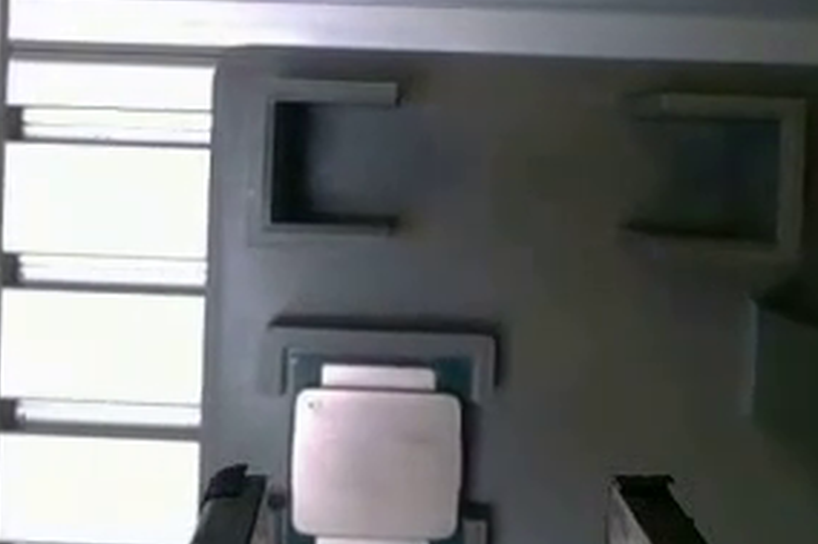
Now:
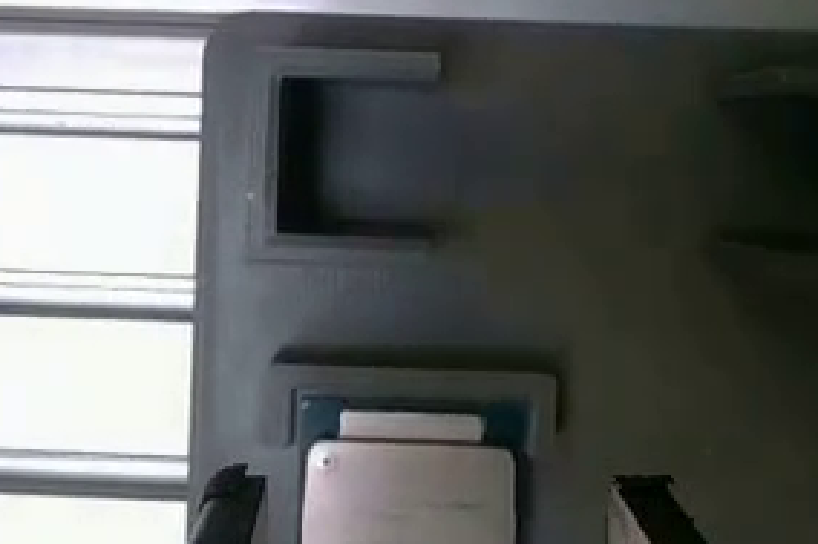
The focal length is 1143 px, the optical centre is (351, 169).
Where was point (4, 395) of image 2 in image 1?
[51, 355]
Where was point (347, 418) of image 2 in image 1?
[327, 371]
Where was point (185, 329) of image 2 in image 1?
[198, 302]
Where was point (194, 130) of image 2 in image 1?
[205, 140]
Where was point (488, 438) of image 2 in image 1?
[440, 387]
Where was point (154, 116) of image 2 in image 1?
[173, 129]
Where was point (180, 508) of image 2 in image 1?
[195, 449]
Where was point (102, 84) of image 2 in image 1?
[130, 104]
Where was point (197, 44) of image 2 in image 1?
[207, 71]
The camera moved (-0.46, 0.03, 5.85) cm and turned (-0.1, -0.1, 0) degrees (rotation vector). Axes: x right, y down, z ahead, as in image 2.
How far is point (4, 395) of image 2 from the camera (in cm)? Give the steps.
Same point in image 1: (51, 355)
Lens distortion: small
Corrected for the turn = (51, 355) rotated by (0.1, 0.1, 0) degrees = (53, 353)
Disparity in x = 53 - 4 = 49 px
Pixels from centre = 53 - 351 = -298 px
Depth = (focal length · move right - pixels from centre · move ahead) / disparity = (1143 · (-0.46) - (-298) · 5.85) / 49 = (-525.78 - (-1743.3)) / 49 = 1217.52 / 49 = 24.8 cm
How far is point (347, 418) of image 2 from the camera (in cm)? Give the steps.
Same point in image 1: (327, 371)
Lens distortion: small
Corrected for the turn = (327, 371) rotated by (0.1, 0.1, 0) degrees = (329, 369)
Disparity in y = 369 - 418 = -49 px
Pixels from centre = 369 - 169 = 200 px
Depth = (focal length · move down - pixels from centre · move ahead) / disparity = (1143 · 0.03 - 200 · 5.85) / (-49) = (34.29 - 1170) / (-49) = -1135.71 / (-49) = 23.2 cm
